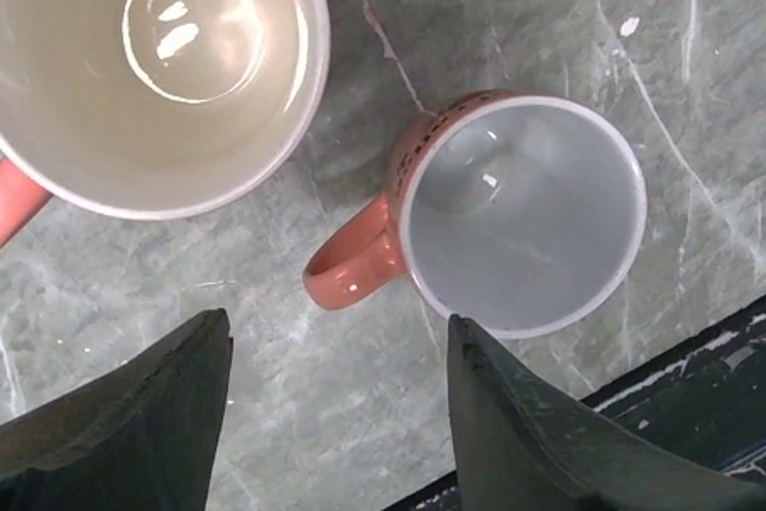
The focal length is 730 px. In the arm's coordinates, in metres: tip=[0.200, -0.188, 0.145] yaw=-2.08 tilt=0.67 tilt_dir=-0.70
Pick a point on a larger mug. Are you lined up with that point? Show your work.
Larger mug: at (142, 10)
Where the gripper would land, going straight down: (300, 210)
Offset right in the image ≈ -0.053 m
Offset up in the image ≈ 0.072 m
Image right, in the arm's axes = (cos(yaw), sin(yaw)) = (cos(-2.08), sin(-2.08)) = (-0.487, -0.873)
Image up, in the arm's axes = (-sin(yaw), cos(yaw)) = (0.873, -0.487)
Move = offset right × image right + offset up × image up = -0.053 × (-0.487, -0.873) + 0.072 × (0.873, -0.487) = (0.089, 0.011) m
New position = tip + move = (0.200, -0.188) + (0.089, 0.011) = (0.289, -0.177) m
Length of the move = √(0.089² + 0.011²) = 0.090 m
Lined up (within 0.02 m)? 0.090 ≥ 0.02, so no
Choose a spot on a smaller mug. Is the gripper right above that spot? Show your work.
Smaller mug: at (504, 215)
Where the gripper would land, going straight down: (300, 210)
Offset right in the image ≈ 0.075 m
Offset up in the image ≈ 0.001 m
Image right, in the arm's axes = (cos(yaw), sin(yaw)) = (cos(-2.08), sin(-2.08)) = (-0.487, -0.873)
Image up, in the arm's axes = (-sin(yaw), cos(yaw)) = (0.873, -0.487)
Move = offset right × image right + offset up × image up = 0.075 × (-0.487, -0.873) + 0.001 × (0.873, -0.487) = (-0.036, -0.066) m
New position = tip + move = (0.200, -0.188) + (-0.036, -0.066) = (0.164, -0.254) m
Length of the move = √((-0.036)² + (-0.066)²) = 0.075 m
Lined up (within 0.02 m)? 0.075 ≥ 0.02, so no
